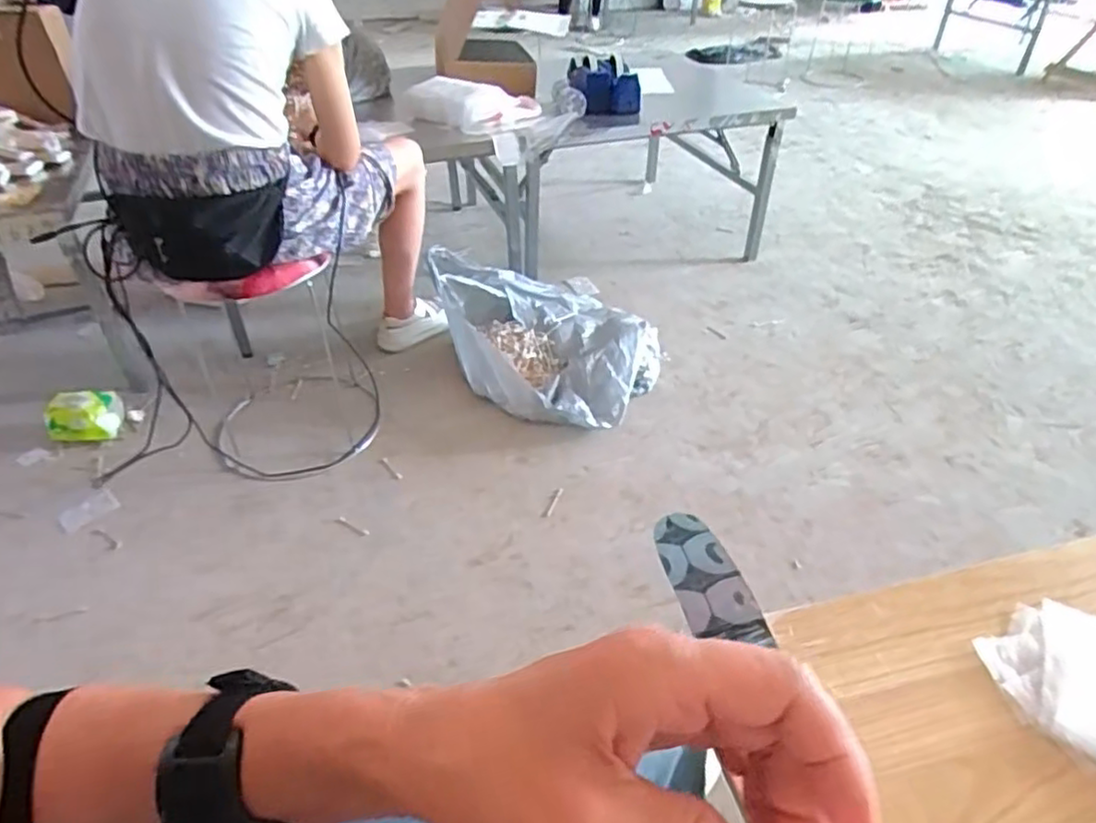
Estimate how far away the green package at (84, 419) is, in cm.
147.1
